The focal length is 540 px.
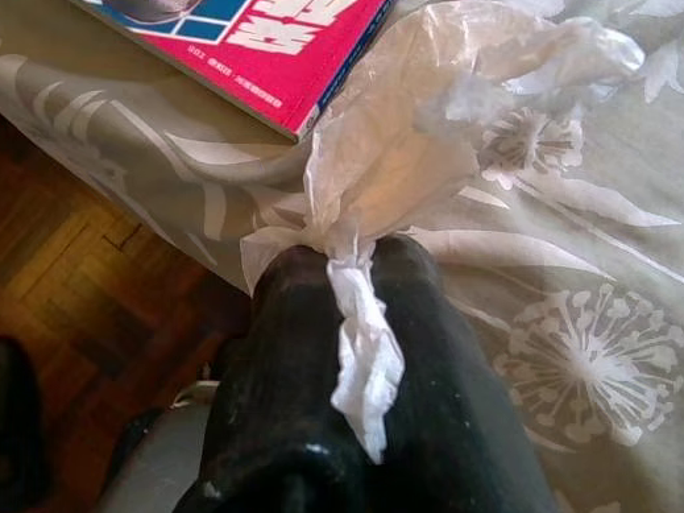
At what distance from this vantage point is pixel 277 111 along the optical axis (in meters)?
0.222

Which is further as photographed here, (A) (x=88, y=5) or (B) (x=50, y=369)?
(B) (x=50, y=369)

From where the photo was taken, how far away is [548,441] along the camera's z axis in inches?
10.58

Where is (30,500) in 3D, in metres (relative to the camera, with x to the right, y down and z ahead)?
(-0.382, 0.299, 0.644)

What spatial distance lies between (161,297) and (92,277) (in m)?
0.090

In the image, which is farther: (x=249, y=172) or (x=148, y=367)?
(x=148, y=367)

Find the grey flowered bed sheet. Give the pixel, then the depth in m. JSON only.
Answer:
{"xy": [587, 248], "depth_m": 0.255}

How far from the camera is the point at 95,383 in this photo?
647 mm

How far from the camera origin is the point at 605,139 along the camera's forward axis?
0.839 feet

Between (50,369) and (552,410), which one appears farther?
(50,369)

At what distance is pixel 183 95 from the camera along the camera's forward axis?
23.2 centimetres

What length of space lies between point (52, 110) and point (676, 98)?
30.7cm

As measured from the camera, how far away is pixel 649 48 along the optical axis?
0.851 feet

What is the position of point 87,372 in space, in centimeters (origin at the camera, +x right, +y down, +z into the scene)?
(-31.6, 14.3, 64.6)

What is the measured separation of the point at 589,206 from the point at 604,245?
0.020 meters

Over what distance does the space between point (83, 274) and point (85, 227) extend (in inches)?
2.36

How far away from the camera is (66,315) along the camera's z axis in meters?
0.647

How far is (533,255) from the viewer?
24.9 cm
